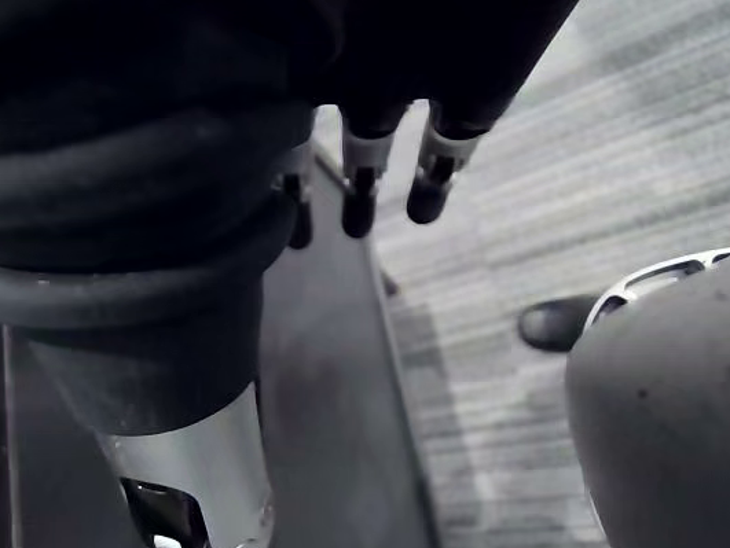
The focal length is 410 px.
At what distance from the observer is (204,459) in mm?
100

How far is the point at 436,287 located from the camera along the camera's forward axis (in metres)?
0.643

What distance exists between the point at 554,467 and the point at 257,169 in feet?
1.979

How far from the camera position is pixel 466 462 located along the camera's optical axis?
0.585 meters

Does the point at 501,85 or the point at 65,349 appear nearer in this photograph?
the point at 65,349

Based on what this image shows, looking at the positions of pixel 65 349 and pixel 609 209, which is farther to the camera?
pixel 609 209

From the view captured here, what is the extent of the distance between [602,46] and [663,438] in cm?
63.9

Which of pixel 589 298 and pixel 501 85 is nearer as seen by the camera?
pixel 501 85

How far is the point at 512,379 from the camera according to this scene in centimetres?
57.9

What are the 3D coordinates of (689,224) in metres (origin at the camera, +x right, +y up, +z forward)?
(0.383, 0.058, 0.533)

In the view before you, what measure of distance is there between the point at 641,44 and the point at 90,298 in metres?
0.729

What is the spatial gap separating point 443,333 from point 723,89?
1.468ft

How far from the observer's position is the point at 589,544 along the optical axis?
51.7cm

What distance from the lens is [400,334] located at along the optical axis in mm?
654

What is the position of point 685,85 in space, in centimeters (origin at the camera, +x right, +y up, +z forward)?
(39.5, 23.3, 56.0)

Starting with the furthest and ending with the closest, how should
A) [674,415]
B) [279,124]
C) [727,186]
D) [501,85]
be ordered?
[727,186]
[674,415]
[501,85]
[279,124]

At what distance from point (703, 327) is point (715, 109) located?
561 mm

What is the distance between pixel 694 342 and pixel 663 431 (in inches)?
1.11

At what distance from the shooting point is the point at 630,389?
0.144 metres

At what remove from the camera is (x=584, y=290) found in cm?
56.2

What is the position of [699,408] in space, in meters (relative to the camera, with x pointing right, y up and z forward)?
(0.092, -0.038, 0.123)

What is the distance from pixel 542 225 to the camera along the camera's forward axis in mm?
597

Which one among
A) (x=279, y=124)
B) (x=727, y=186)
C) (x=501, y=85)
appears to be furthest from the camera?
(x=727, y=186)
